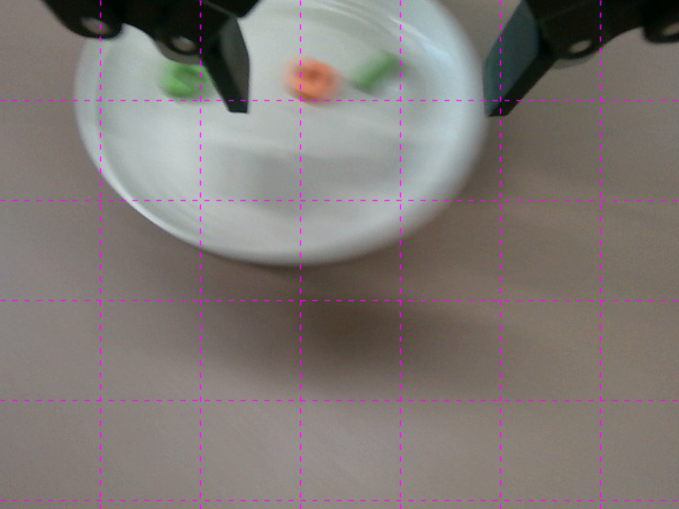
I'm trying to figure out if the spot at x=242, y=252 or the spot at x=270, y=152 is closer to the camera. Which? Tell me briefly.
The spot at x=242, y=252 is in front.
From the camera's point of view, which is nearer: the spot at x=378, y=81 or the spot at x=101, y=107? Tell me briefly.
The spot at x=101, y=107 is the nearer one.
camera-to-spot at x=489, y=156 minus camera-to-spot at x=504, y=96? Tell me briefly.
About 9.5 cm further away.
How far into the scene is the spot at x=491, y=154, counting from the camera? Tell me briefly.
The spot at x=491, y=154 sits about 23.0 cm away.
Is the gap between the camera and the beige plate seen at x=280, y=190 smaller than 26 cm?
yes
